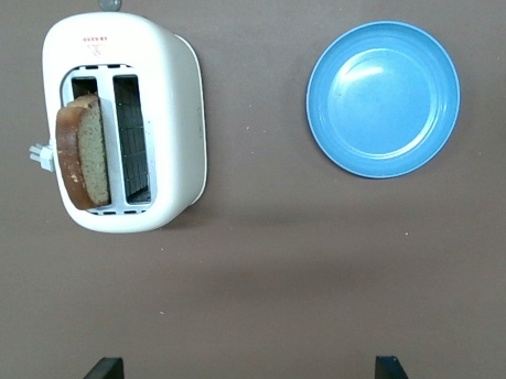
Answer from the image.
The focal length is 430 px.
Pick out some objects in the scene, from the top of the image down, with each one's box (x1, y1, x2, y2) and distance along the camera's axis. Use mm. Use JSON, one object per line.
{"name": "white toaster", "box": [31, 12, 207, 232], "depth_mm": 413}
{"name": "blue plate", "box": [306, 21, 460, 178], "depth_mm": 562}
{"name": "bread slice", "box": [55, 95, 110, 210], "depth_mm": 380}

